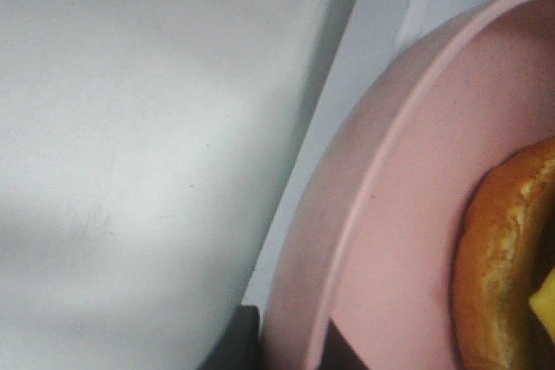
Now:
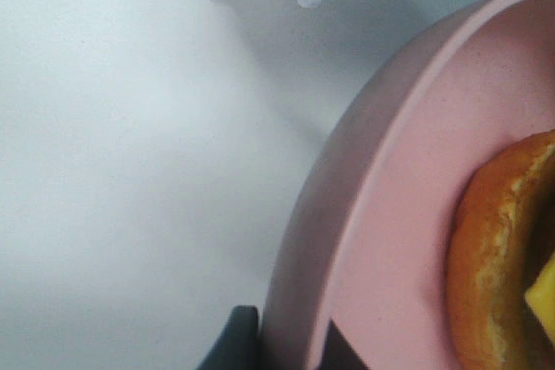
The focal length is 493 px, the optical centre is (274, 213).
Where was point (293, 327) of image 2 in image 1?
moved
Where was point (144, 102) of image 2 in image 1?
out of view
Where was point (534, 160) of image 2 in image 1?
moved
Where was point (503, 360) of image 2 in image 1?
moved
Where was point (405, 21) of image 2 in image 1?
out of view
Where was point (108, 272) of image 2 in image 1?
out of view
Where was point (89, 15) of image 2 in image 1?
out of view
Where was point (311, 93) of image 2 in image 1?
out of view
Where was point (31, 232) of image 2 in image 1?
out of view
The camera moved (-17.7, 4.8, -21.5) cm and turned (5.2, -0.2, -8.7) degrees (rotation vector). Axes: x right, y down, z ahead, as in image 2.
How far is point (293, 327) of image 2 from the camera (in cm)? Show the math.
Match in image 1: it moved, so can't triangulate
Estimated depth ~ 9.0 cm
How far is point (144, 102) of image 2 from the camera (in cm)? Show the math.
Match in image 1: out of view, so can't triangulate
Estimated depth ~ 24.9 cm
